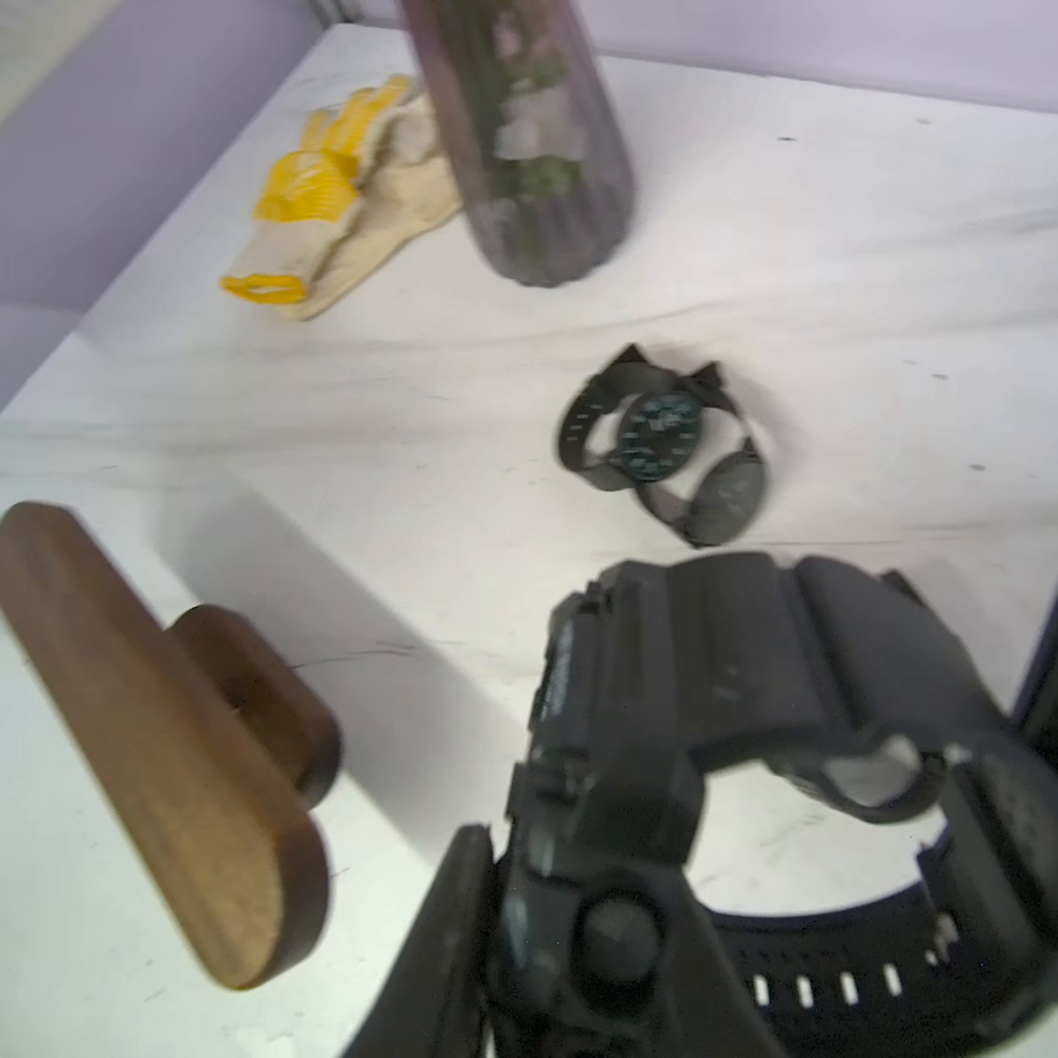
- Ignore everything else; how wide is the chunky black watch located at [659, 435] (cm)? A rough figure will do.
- About 7cm.
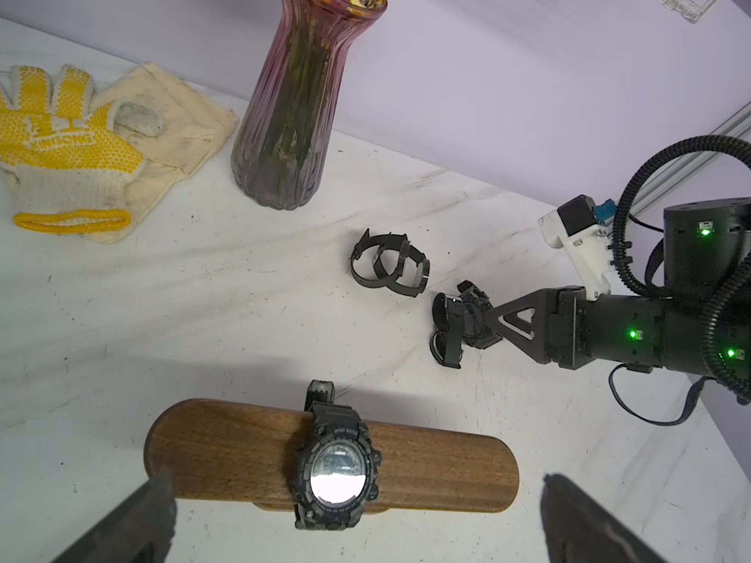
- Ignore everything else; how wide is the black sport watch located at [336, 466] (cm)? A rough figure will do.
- About 5cm.
